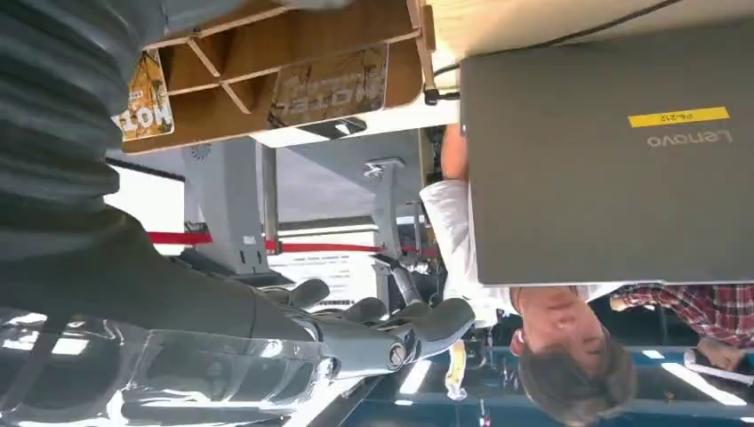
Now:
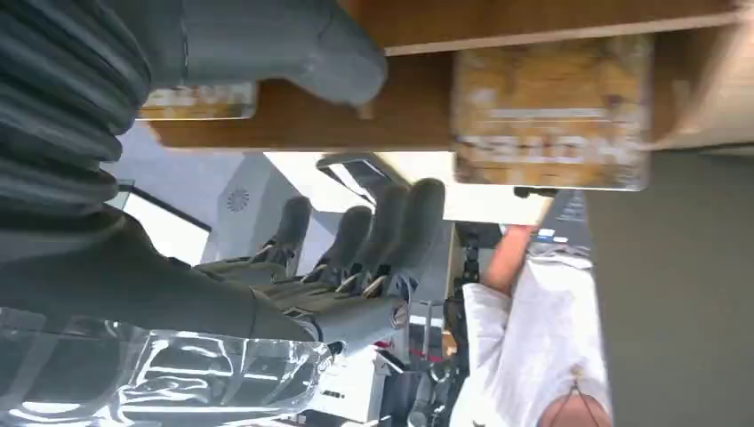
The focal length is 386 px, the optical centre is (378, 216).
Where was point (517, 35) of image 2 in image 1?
[309, 57]
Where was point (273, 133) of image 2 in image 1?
[190, 132]
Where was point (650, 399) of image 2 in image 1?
[499, 244]
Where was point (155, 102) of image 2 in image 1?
hidden
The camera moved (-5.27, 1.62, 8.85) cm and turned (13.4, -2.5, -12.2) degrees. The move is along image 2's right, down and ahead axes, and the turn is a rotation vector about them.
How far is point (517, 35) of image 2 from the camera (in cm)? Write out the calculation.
Same point in image 1: (309, 57)
Lens distortion: small
Corrected for the turn = (309, 57) rotated by (-13.4, 2.5, 12.2) degrees = (354, 147)
Shift in x = 354 - 517 = -163 px
Pixels from centre = 354 - 378 = -24 px
Depth = (focal length × move right - pixels from centre × move ahead) / shift = (386 × (-5.27) - (-24) × 8.85) / (-163) = (-2034.22 - (-212.4)) / (-163) = -1821.82 / (-163) = 11.2 cm
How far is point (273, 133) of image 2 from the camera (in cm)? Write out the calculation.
Same point in image 1: (190, 132)
Lens distortion: small
Corrected for the turn = (190, 132) rotated by (-13.4, 2.5, 12.2) degrees = (228, 190)
Shift in y = 190 - 133 = 57 px
Pixels from centre = 190 - 216 = -26 px
Depth = (focal length × move down - pixels from centre × move ahead) / shift = (386 × 1.62 - (-26) × 8.85) / 57 = (625.32 - (-230.1)) / 57 = 855.42 / 57 = 15.0 cm
